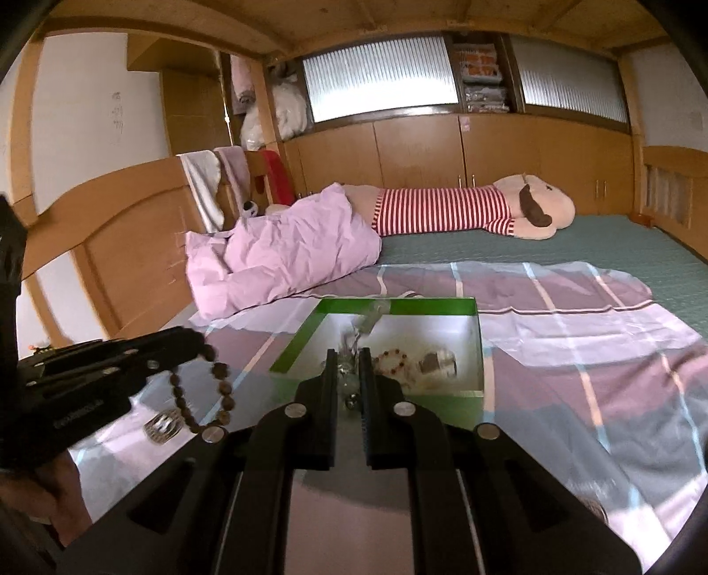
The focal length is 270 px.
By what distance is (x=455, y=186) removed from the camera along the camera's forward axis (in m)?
1.10

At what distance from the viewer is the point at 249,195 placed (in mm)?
949

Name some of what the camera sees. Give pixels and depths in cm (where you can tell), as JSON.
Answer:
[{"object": "red bead bracelet", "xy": [392, 361]}, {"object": "plaid bedspread", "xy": [575, 345], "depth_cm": 33.6}]

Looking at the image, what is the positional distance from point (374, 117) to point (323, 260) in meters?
0.85

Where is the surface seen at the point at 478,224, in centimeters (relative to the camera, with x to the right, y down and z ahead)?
(46.5, -23.1, 89.7)

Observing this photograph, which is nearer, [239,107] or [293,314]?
[293,314]

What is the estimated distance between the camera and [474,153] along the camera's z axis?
3.280ft

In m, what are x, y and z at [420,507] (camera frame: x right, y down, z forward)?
(0.015, 0.046, 0.042)

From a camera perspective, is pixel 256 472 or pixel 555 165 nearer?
pixel 256 472

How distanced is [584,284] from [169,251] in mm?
1076

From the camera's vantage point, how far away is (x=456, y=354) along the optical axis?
0.40 metres

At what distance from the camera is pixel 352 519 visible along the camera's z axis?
20.6cm

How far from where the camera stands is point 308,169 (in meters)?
1.22

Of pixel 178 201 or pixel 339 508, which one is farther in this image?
pixel 178 201

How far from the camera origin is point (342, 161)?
1.17m

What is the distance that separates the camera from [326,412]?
3.11 inches

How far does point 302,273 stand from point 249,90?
3.473 ft

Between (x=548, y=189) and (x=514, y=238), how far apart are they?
283 mm
